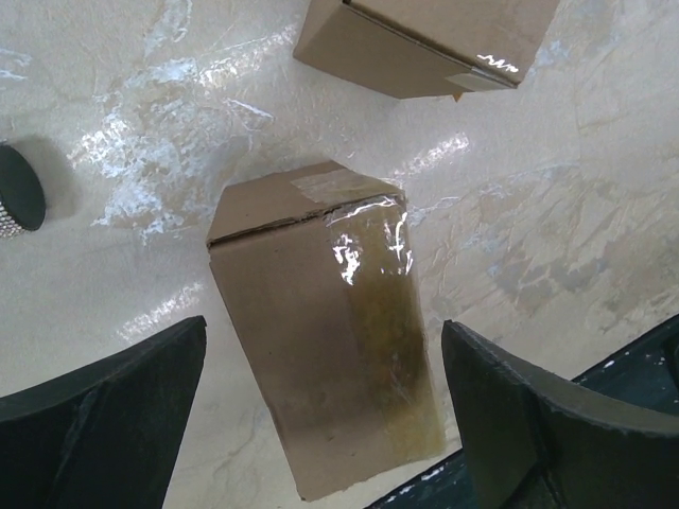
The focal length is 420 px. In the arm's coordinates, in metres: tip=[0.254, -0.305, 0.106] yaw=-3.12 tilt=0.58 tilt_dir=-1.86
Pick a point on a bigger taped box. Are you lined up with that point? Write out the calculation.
Bigger taped box: pixel (312, 257)
Spot straight below the gripper: (323, 326)
Error right in the picture ~ -0.005 m
Error up in the picture ~ 0.030 m
Picture right, in the arm's axes = (cos(yaw), sin(yaw)) = (cos(-3.12), sin(-3.12)) = (-1.000, -0.022)
Picture up, in the arm's axes = (-sin(yaw), cos(yaw)) = (0.022, -1.000)
Move = error right * picture right + error up * picture up = -0.005 * (-1.000, -0.022) + 0.030 * (0.022, -1.000) = (0.006, -0.030) m
Goal = tip + move = (0.254, -0.305) + (0.006, -0.030) = (0.260, -0.335) m
Length of the move = sqrt(0.006**2 + (-0.030)**2) = 0.031 m
Lined up (within 0.02 m)? 0.031 >= 0.02, so no
